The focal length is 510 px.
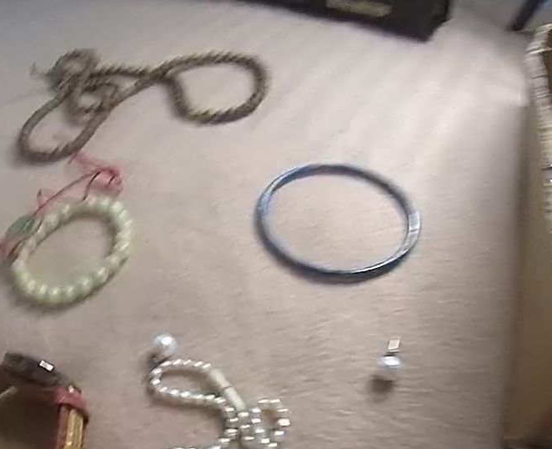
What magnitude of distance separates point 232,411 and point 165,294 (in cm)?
6.0

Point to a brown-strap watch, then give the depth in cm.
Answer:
(19, 438), 16.3 cm

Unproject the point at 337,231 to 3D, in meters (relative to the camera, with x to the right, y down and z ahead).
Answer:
(0.027, 0.003, 0.227)

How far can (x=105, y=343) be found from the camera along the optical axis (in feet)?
0.625

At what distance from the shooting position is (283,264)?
0.705 ft

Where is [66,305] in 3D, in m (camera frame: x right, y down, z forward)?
(-0.090, 0.031, 0.205)

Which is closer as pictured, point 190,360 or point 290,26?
point 190,360

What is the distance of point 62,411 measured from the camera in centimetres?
15.4

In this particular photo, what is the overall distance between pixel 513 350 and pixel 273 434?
0.101 m

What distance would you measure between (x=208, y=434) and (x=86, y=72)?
0.921 ft

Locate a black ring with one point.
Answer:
(338, 221)

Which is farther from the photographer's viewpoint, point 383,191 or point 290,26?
point 290,26

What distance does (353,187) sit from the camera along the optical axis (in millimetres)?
248

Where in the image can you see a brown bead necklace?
[122,89]

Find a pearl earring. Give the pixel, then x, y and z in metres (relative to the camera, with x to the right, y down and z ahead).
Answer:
(387, 365), at (0.040, 0.049, 0.174)

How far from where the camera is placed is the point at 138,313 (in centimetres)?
20.0

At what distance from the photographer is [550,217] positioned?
0.146 meters

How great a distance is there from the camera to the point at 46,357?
18.7 cm

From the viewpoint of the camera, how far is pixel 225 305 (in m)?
0.201

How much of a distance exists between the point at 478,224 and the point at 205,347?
0.139m
